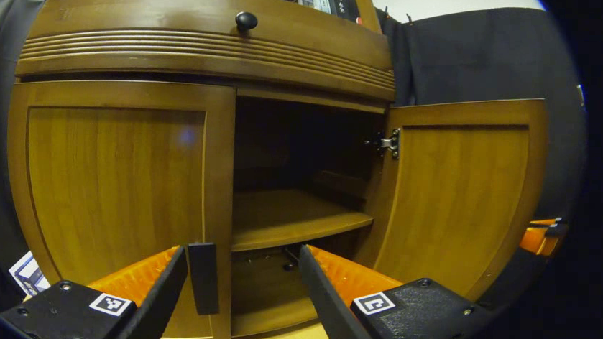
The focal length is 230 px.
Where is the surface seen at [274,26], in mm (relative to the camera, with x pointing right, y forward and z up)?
(-22, 229, 195)

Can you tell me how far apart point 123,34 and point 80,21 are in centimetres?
6.8

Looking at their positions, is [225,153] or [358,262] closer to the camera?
[225,153]

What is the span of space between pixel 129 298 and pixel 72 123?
20.1cm

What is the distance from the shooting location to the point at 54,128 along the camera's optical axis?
0.124 metres

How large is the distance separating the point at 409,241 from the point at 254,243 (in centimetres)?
24.5

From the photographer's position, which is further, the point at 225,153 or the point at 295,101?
the point at 295,101

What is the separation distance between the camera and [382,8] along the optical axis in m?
1.071

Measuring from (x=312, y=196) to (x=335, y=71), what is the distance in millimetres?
332

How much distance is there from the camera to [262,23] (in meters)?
0.221

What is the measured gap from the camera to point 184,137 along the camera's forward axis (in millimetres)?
210

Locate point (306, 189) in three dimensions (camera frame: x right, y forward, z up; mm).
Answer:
(14, 587, -59)

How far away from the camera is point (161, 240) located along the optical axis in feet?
0.709

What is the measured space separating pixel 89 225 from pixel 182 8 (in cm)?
30.3

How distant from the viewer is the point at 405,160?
1.107ft

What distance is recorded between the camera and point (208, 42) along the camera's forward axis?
192 millimetres

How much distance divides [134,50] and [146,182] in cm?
15.8

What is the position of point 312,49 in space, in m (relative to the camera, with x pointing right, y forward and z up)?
(0.022, 0.258, 0.170)

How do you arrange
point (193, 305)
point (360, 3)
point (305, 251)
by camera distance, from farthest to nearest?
point (360, 3)
point (193, 305)
point (305, 251)

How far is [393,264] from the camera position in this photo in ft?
1.170

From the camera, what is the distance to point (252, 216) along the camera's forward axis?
1.244 feet

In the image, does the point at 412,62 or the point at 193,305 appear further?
the point at 412,62

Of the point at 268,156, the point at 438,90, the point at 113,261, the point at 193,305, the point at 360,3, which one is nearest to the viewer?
the point at 113,261
